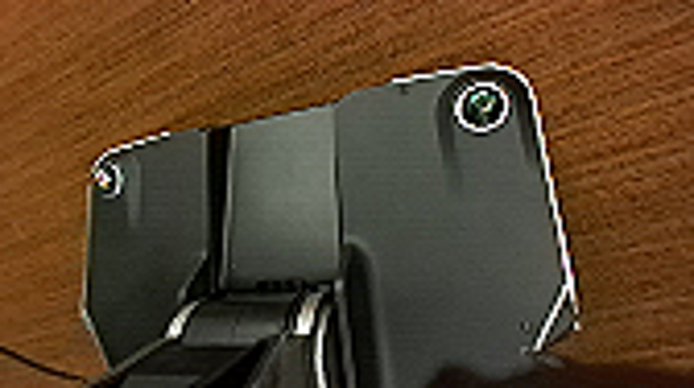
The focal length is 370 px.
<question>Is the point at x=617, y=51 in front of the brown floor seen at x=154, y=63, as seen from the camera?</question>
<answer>yes</answer>
